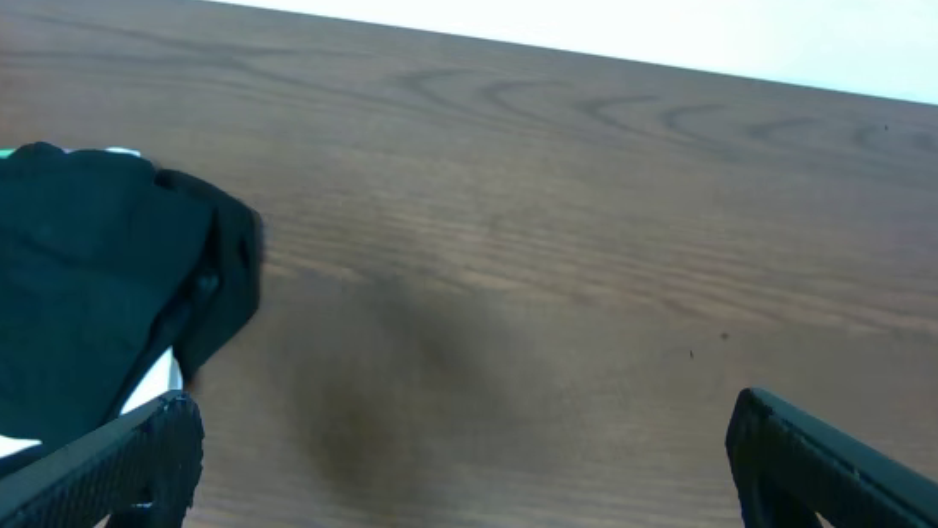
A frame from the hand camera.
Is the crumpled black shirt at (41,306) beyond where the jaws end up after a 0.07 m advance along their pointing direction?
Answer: yes
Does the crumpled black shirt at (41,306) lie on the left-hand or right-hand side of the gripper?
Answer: left
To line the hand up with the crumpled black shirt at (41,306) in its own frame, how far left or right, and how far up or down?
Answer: left: 0.213 m, down: 0.092 m
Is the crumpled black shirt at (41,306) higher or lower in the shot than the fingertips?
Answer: higher
